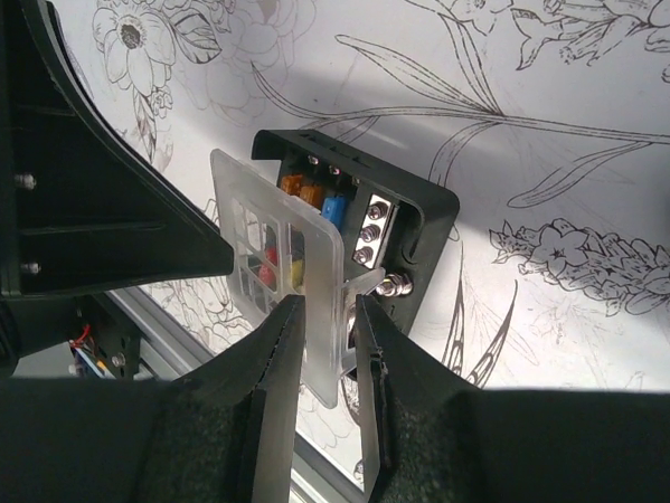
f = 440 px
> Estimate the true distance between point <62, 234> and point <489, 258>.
Approximately 15.9 cm
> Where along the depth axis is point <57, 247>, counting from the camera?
Approximately 15.4 cm
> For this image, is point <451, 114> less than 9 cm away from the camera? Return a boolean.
False
